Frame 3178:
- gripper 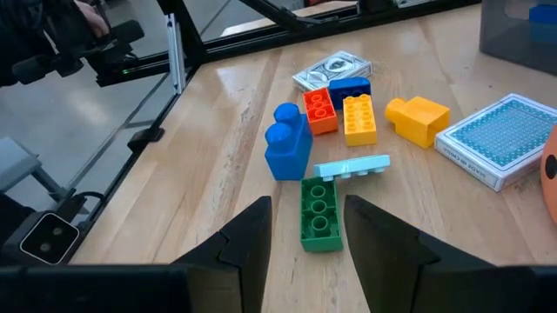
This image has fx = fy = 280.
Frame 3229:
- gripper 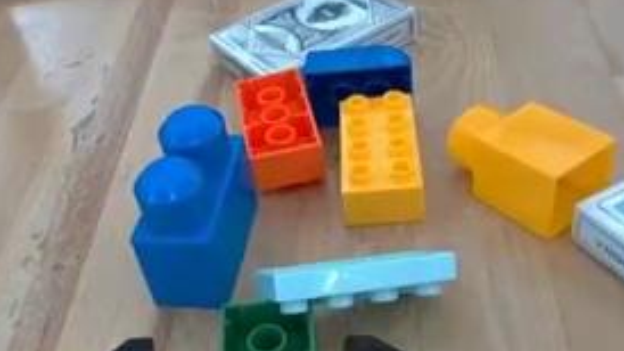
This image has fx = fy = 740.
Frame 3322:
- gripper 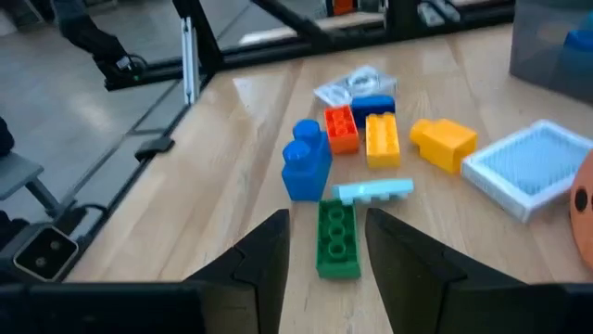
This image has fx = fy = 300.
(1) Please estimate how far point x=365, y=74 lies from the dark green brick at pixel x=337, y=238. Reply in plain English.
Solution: Roughly 0.261m in a straight line.
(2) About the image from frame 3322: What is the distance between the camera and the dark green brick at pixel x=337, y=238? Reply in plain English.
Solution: 0.232m from the camera.
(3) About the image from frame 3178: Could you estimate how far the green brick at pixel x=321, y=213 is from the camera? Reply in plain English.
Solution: Roughly 0.231m from the viewpoint.
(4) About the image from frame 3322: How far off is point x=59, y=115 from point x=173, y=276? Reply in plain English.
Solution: Best guess: 3.581m.
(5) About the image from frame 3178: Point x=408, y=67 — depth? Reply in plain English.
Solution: It's roughly 0.378m from the lens.
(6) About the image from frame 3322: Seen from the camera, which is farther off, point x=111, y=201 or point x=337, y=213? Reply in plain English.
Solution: Point x=111, y=201 is deeper.
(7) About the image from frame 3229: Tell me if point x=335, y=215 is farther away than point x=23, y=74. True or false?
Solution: False
